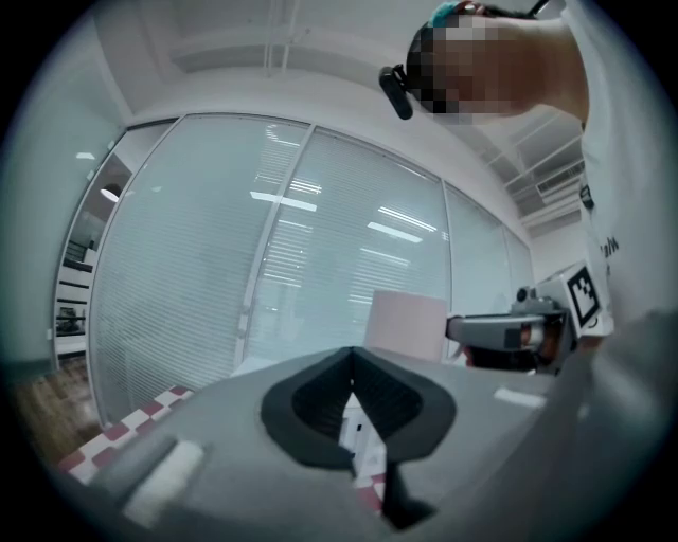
(1) Which is further into the scene, point (273, 297) or point (395, 138)?
Solution: point (395, 138)
(2) Which is further into the scene, point (426, 134) or point (239, 252)?
Solution: point (426, 134)
(3) Depth estimate for point (439, 278), please. Measure in metres. Number only.
Solution: 0.902
(4) In the actual world, point (273, 297) is how far from point (211, 168)? Measure in metres. Number only.
Solution: 0.798
(5) Compute the norm of the vector from point (426, 134) to point (439, 278). Measure in metres. Number only.
Solution: 1.569
(6) Point (211, 168) — depth? Measure in metres. Number only.
Solution: 0.638
